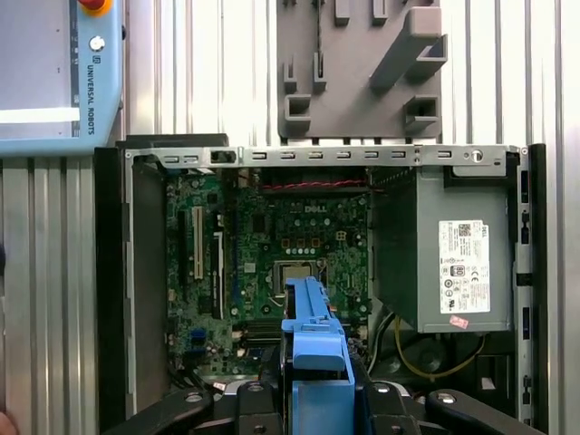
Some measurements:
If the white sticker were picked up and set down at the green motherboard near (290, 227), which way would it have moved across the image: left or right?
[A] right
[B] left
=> [B] left
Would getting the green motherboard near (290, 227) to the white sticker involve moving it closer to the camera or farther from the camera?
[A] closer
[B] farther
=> [A] closer
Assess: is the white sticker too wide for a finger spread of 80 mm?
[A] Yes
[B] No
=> [B] No
